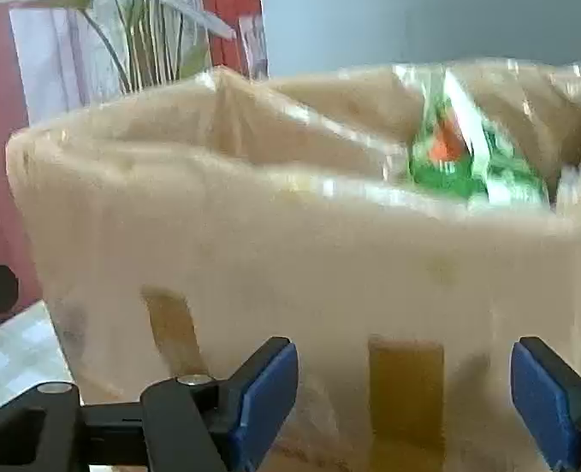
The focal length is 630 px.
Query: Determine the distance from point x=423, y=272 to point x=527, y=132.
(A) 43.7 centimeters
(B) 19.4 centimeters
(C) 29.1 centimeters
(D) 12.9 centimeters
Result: B
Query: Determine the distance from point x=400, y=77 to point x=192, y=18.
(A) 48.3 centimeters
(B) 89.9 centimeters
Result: A
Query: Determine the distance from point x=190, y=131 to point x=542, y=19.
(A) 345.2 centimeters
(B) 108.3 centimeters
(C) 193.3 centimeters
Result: B
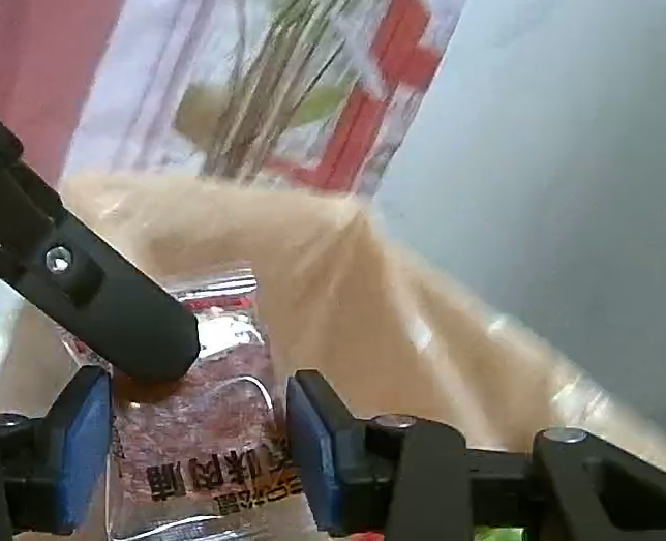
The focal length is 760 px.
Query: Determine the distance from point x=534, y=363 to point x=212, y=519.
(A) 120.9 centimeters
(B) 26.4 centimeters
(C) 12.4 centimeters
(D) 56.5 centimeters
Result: B
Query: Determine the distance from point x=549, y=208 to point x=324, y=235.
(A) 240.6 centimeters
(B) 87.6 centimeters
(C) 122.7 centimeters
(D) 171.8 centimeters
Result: B
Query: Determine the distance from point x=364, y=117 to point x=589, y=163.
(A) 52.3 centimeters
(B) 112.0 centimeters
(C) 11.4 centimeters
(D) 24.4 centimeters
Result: A
